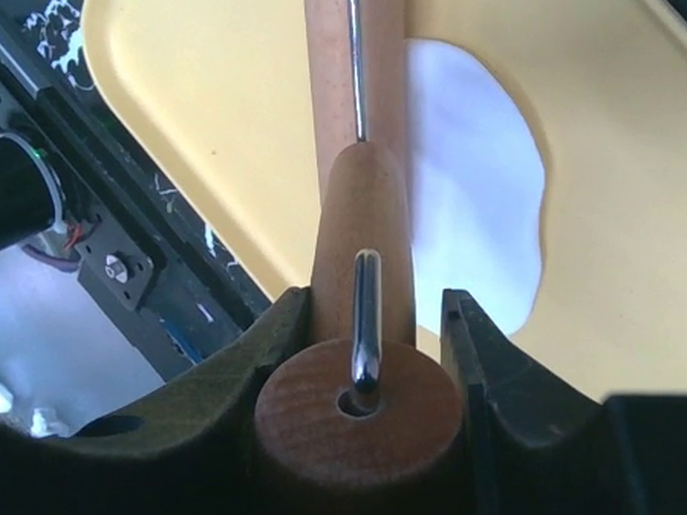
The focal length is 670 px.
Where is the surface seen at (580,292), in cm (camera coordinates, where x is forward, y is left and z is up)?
(22.1, -8.2, -1.2)

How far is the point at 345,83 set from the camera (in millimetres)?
198

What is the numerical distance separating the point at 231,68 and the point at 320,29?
95mm

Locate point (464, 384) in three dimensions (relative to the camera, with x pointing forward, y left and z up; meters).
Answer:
(0.089, -0.016, -0.017)

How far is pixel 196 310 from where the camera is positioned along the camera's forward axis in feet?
1.364

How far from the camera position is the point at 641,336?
0.702 ft

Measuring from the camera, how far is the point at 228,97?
291 millimetres

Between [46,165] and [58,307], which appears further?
[58,307]

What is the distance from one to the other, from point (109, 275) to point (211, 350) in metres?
0.087

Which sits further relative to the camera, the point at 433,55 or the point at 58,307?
the point at 58,307

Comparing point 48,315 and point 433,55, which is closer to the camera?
point 433,55

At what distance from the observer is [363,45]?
0.621ft

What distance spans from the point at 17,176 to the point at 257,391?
36.4 cm

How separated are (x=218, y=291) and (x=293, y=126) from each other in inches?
5.74

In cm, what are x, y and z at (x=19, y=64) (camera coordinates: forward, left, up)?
(40.8, 19.1, 11.5)

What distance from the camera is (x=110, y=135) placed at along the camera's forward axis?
1.242ft

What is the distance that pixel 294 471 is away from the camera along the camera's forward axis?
7.1 centimetres

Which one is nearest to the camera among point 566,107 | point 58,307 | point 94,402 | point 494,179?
point 566,107

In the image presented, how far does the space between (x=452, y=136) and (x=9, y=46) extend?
30.7cm

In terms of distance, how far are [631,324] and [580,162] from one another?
59 millimetres

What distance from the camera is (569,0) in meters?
0.177

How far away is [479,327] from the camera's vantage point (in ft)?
0.360

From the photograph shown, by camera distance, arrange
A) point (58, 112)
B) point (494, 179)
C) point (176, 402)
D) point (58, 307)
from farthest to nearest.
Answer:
1. point (58, 307)
2. point (58, 112)
3. point (494, 179)
4. point (176, 402)
